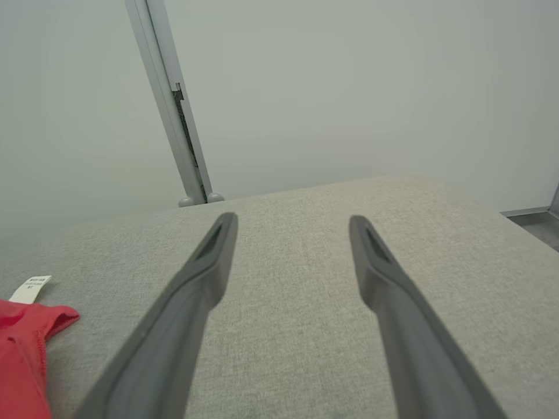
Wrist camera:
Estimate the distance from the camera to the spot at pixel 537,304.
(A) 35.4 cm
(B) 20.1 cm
(B) 20.1 cm
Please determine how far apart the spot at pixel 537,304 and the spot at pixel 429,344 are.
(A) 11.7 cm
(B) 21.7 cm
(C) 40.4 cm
(B) 21.7 cm
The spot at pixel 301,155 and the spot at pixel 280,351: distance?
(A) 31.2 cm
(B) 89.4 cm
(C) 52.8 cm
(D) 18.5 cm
(C) 52.8 cm
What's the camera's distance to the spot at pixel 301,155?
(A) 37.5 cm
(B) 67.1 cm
(B) 67.1 cm
